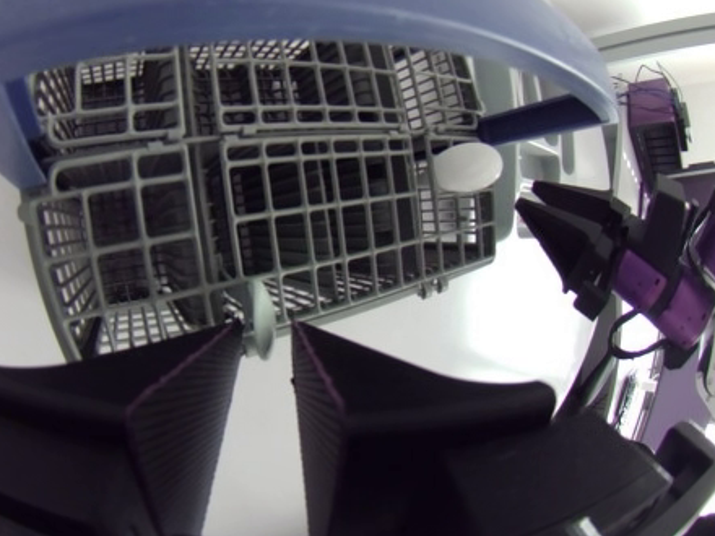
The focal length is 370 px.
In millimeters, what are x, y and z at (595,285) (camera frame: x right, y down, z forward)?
(161, 15, 209)

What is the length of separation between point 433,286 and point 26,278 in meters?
0.24

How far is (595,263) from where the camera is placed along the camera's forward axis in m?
0.22

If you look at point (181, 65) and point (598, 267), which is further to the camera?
point (598, 267)

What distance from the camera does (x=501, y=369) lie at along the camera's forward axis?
17.98 inches

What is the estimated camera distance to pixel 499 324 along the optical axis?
0.44 m

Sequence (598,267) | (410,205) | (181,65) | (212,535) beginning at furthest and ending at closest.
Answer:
(212,535) > (598,267) > (410,205) > (181,65)

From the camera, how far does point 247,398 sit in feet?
0.84

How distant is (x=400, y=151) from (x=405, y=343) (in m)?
0.22

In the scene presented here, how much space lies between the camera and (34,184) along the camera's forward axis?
0.246 feet

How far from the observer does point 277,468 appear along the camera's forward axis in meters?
0.28

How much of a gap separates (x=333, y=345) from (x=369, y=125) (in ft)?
0.34

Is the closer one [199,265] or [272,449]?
[199,265]

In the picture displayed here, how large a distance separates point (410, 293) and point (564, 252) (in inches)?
6.02

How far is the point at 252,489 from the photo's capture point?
26.5cm

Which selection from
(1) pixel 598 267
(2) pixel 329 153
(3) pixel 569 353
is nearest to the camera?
(2) pixel 329 153

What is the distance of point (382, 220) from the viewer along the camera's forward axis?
6.57 inches

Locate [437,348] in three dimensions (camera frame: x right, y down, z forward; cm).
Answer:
(8.5, 8.3, 37.1)

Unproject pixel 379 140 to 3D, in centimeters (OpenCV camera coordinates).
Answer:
(1.1, -5.4, 15.2)

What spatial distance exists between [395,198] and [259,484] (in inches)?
10.20

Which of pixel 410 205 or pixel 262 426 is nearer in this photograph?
pixel 410 205

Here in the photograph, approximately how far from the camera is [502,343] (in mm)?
449

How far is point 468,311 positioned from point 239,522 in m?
0.31
